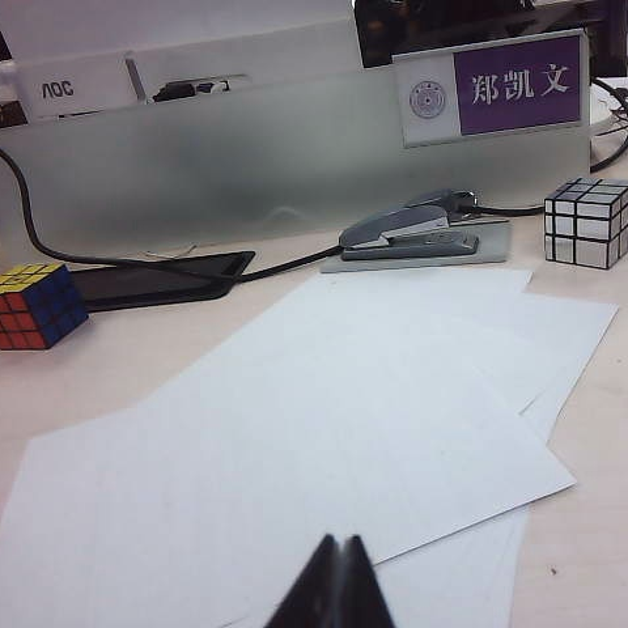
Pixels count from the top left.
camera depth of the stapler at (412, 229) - 57 centimetres.
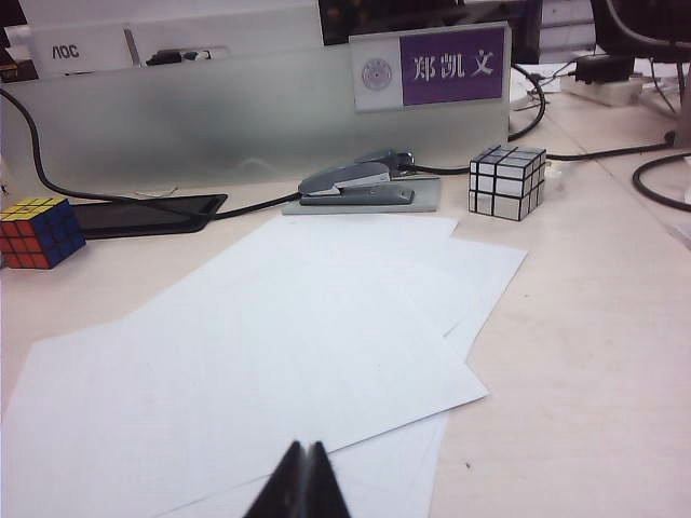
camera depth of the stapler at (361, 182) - 57 centimetres.
